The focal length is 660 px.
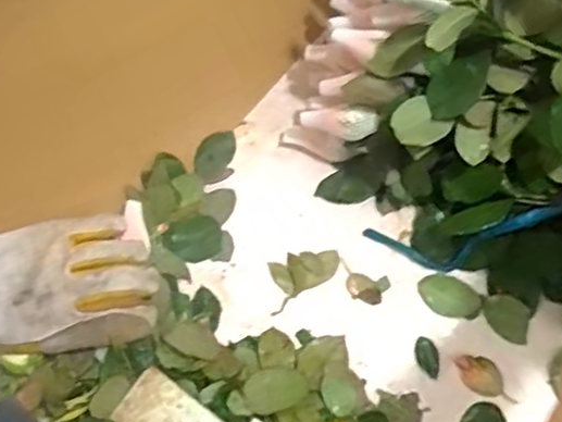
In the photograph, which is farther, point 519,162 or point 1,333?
point 519,162

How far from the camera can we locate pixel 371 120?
0.59 meters

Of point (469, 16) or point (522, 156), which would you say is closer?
point (469, 16)

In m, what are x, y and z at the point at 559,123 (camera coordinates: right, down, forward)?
(0.212, -0.069, 0.516)

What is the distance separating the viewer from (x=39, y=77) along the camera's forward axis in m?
0.55

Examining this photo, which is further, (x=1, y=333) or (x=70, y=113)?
(x=70, y=113)

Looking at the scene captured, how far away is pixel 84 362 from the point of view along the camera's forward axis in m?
0.54

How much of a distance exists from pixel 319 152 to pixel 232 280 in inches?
6.18

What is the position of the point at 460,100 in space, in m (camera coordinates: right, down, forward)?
(0.146, -0.093, 0.545)

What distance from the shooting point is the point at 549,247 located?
2.003ft

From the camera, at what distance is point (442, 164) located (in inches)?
23.02

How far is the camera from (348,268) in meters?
0.62

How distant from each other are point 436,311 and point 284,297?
136 mm

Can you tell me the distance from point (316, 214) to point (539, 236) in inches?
7.84

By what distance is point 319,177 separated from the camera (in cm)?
65.8

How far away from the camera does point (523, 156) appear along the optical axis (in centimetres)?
57.6

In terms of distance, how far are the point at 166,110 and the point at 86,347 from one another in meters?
0.25

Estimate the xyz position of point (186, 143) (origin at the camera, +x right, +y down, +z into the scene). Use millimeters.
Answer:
(-99, -72, 674)

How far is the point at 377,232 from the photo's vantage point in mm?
639

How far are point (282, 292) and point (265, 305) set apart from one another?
0.064ft

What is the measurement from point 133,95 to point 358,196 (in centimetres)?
24.2
